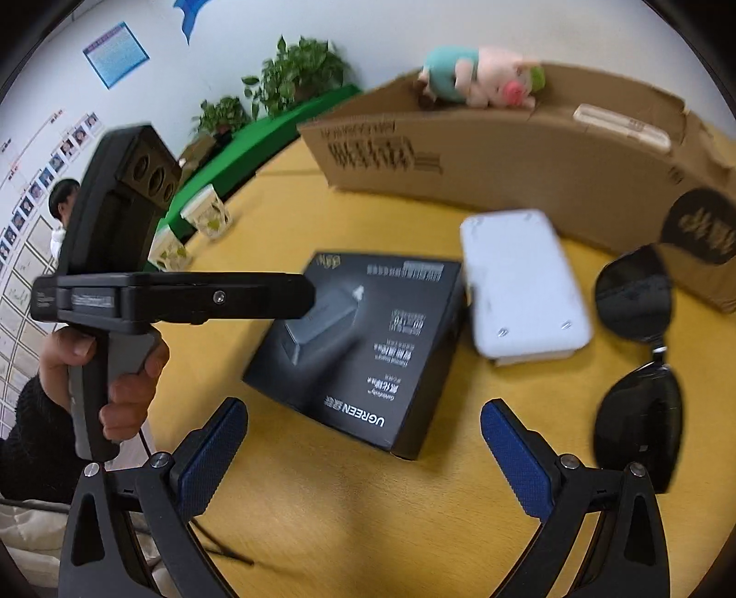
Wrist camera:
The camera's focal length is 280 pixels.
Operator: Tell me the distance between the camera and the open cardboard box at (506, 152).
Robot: about 15 centimetres
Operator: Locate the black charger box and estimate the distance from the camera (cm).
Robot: (368, 345), 13 centimetres
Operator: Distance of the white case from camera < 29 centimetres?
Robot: yes
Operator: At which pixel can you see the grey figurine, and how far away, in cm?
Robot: This photo doesn't show any grey figurine.
